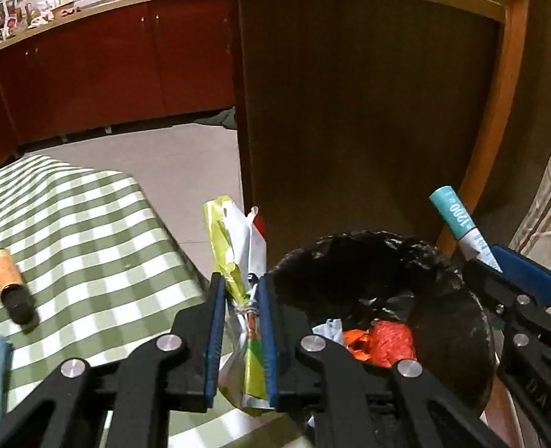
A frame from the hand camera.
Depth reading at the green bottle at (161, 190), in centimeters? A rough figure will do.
no green bottle in this image
Distance of the spot at pixel (434, 261) relative to the spot at pixel (314, 347), in centimeters? A rough figure will do.
25 centimeters
camera to the green-checked tablecloth at (82, 225) distance pls
Give it in centimeters. A rough figure will do.
22 centimeters
What depth would a depth sensor at the camera report for the spot at pixel (437, 416), in centimeters? A rough figure will do.
6 centimeters
